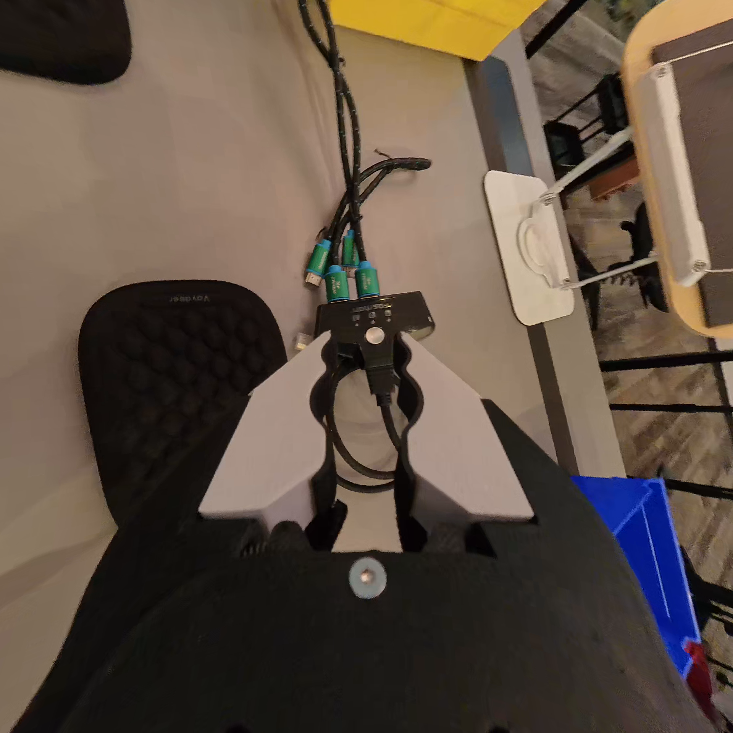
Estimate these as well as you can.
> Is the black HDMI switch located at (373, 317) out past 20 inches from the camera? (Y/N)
N.
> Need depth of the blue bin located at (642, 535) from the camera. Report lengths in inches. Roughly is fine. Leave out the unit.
16
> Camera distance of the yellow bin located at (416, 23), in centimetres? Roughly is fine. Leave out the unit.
35
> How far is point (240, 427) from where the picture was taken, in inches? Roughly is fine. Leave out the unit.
3
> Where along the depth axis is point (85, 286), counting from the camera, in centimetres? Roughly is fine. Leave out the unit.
20
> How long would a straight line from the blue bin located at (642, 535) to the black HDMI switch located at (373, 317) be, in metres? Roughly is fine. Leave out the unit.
0.47
